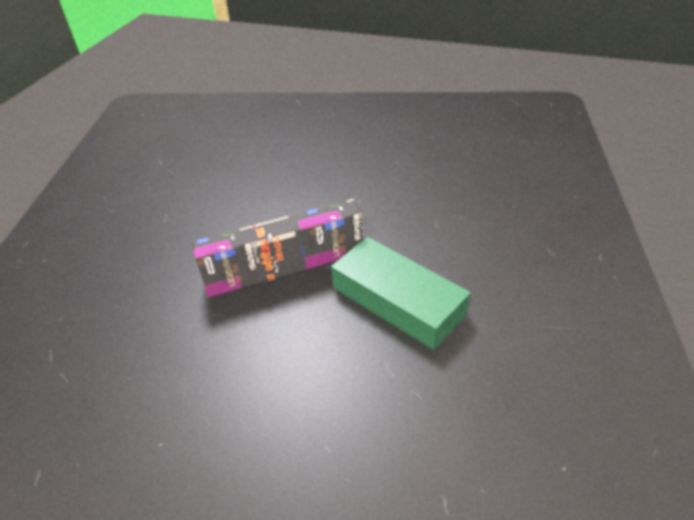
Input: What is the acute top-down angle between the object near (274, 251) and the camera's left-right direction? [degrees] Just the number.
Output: 20
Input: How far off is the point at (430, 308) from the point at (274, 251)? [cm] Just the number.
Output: 8.9
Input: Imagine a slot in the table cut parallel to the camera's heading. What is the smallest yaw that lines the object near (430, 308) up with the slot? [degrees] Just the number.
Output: 45
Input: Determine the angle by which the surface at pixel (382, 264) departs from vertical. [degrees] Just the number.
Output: 90
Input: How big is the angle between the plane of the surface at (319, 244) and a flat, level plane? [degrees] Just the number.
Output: 90
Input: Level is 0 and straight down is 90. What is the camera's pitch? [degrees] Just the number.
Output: 44
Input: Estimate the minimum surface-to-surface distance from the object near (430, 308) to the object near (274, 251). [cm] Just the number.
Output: 0.5
